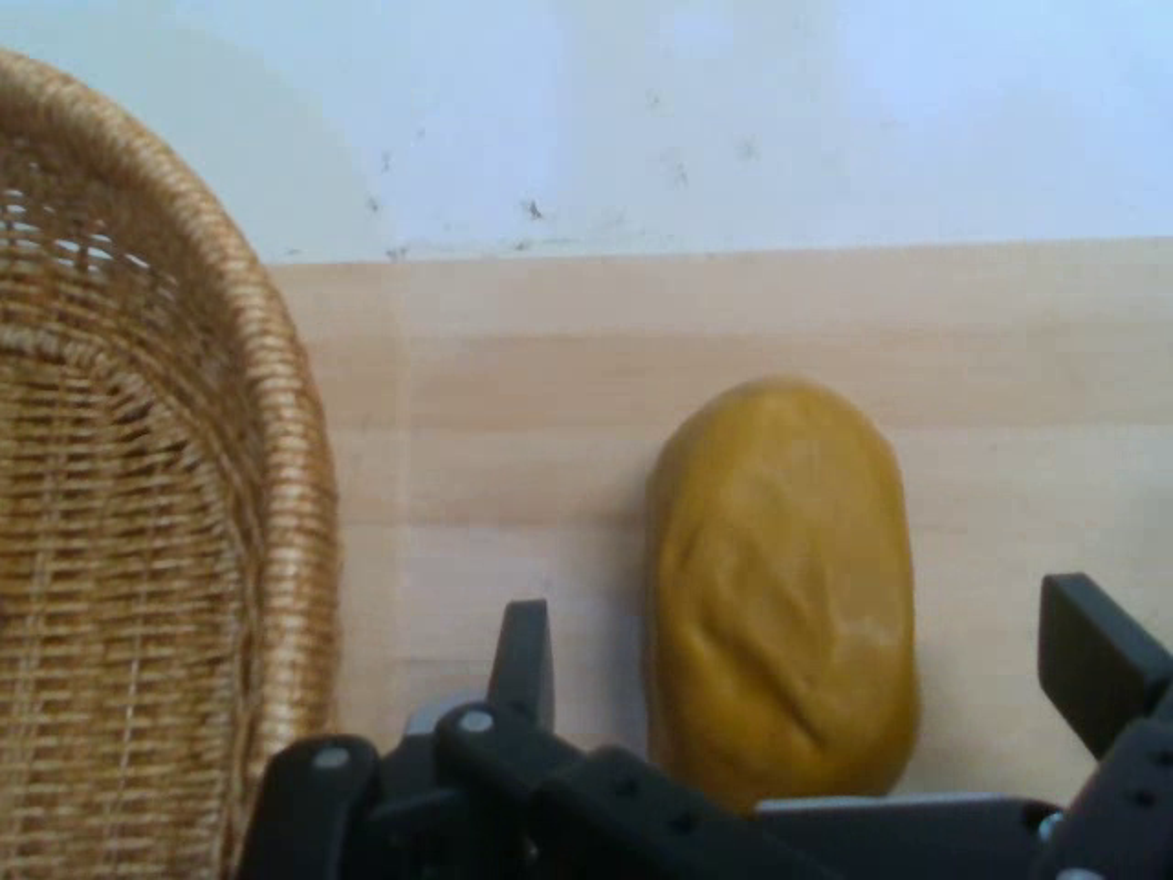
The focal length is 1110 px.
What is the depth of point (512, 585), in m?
0.27
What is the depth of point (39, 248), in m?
0.28
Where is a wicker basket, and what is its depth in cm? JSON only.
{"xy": [165, 605], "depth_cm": 25.8}
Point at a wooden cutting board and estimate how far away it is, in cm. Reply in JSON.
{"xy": [514, 424], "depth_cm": 27.9}
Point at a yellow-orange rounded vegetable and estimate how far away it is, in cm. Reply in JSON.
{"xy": [783, 583], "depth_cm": 20.0}
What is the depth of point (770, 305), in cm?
28.2
